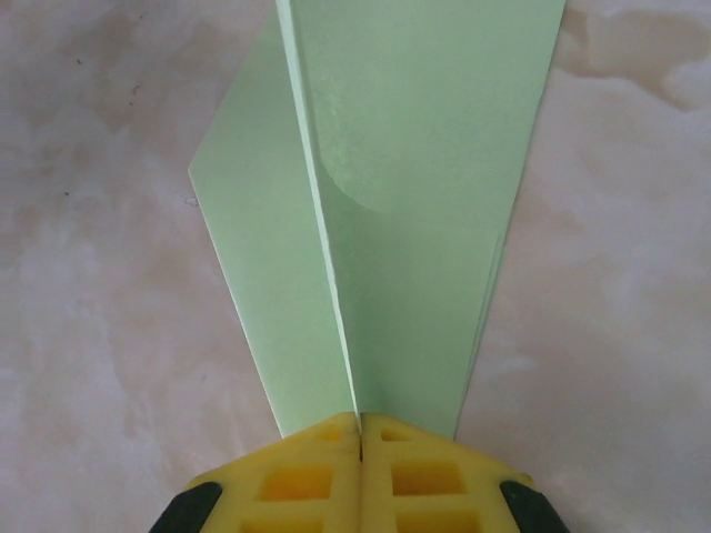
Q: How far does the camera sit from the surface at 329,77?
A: It's roughly 0.135 meters from the lens.
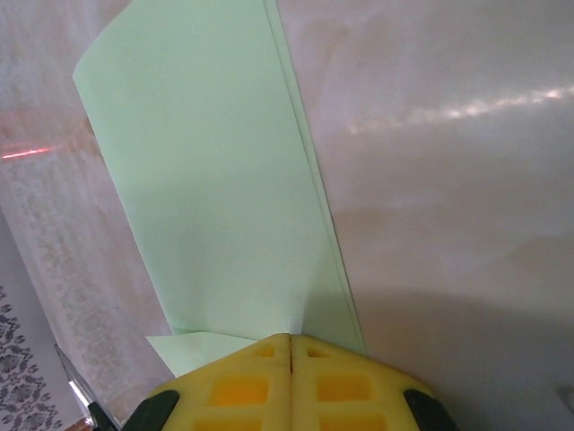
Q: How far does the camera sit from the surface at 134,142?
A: It's roughly 0.123 meters from the lens.
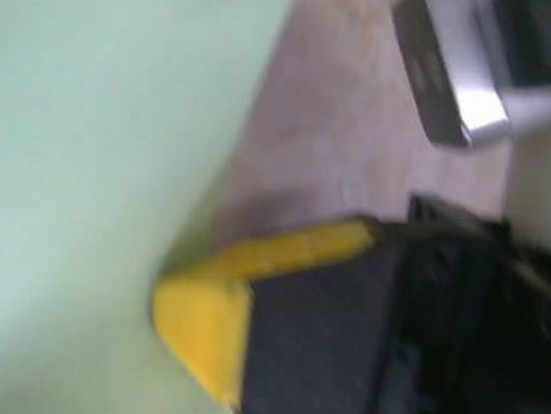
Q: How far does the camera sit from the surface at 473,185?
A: It's roughly 0.338 meters from the lens.
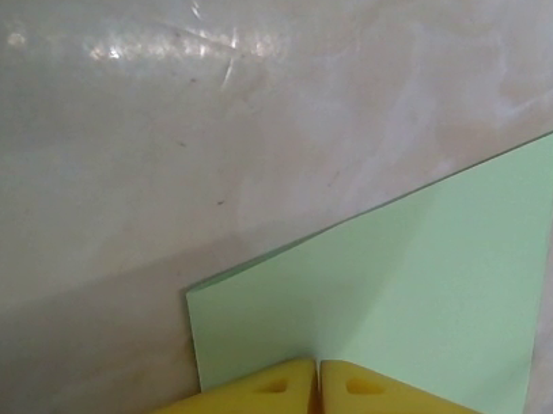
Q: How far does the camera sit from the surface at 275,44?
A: It's roughly 0.069 meters from the lens.
